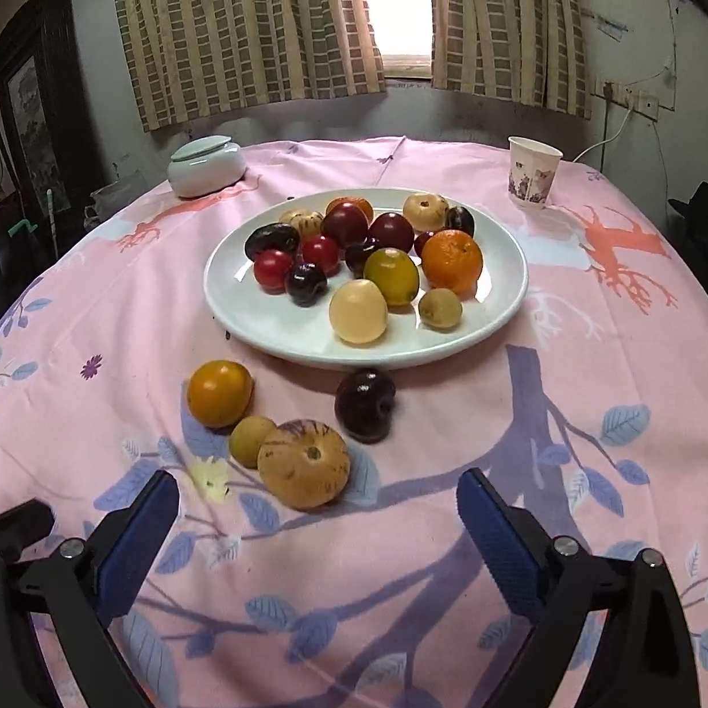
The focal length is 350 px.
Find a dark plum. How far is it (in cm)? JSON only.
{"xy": [365, 405], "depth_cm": 17.4}
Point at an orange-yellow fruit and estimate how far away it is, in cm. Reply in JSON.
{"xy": [220, 392], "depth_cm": 18.8}
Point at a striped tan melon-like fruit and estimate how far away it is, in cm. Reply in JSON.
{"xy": [305, 472], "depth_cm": 14.7}
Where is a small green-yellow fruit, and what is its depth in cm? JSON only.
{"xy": [248, 440], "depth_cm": 17.5}
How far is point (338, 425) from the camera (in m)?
0.195
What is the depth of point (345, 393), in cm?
18.0
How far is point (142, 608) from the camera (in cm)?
13.1
